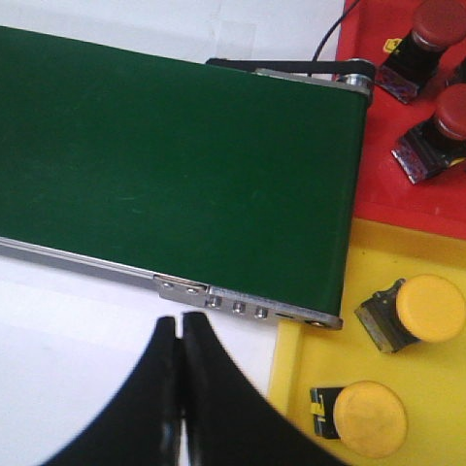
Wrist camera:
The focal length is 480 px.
Which side of the fingers is the yellow tray at (452, 253) on, and how far over?
Right by 188 mm
How far is the yellow tray at (452, 253) beyond where the jaws currently end, along the gripper axis?
About 212 mm
